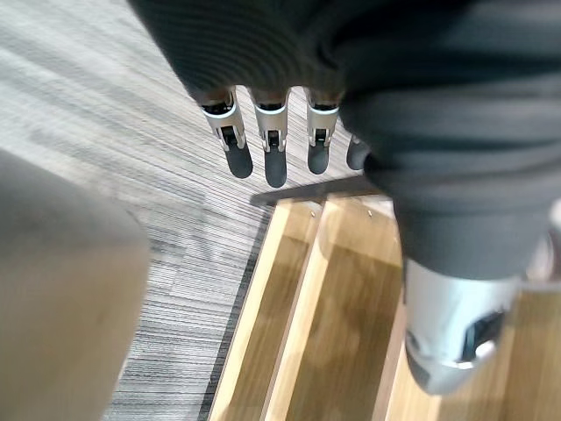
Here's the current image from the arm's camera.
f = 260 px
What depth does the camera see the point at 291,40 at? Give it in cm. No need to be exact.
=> It's about 6 centimeters away.
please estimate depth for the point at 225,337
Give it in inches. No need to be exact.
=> Maybe 23 inches.
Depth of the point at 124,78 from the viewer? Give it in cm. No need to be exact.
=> Depth: 49 centimeters.
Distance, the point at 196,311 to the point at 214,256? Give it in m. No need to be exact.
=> Roughly 0.12 meters in a straight line.
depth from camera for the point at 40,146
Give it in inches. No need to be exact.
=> Around 17 inches.
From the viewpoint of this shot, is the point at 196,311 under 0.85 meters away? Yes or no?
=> Yes.
